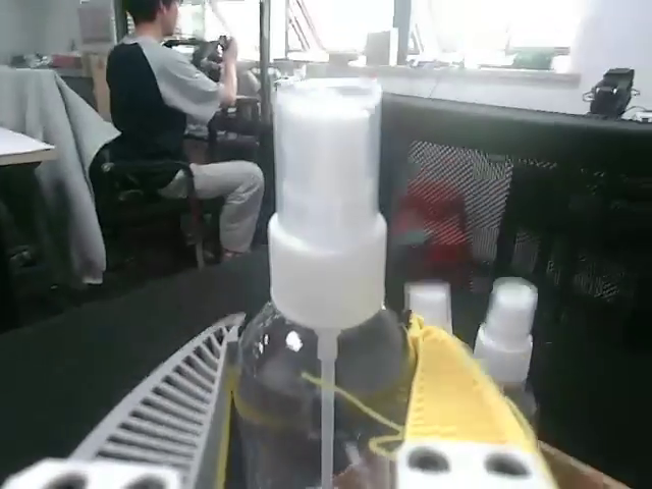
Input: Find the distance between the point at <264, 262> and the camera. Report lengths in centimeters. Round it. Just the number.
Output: 55
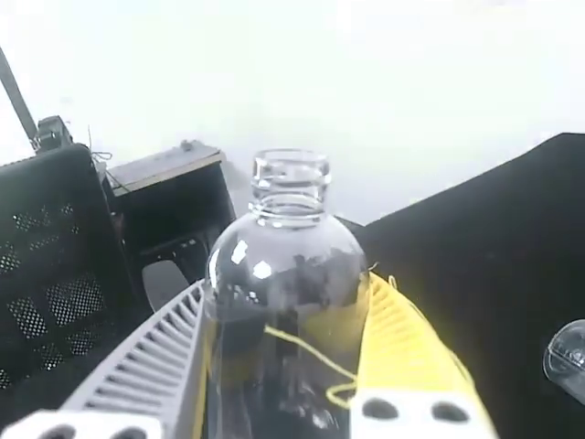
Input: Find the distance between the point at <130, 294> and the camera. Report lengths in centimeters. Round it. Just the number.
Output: 42
